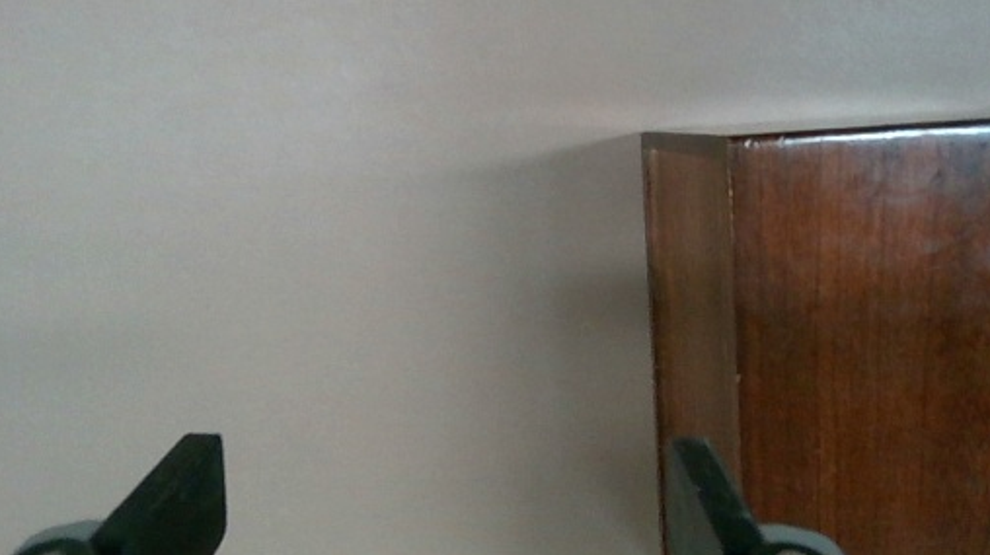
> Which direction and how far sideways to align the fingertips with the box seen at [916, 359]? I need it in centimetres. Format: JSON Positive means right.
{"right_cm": 20.9}
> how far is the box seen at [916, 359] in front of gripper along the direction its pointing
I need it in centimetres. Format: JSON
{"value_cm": 18.6}
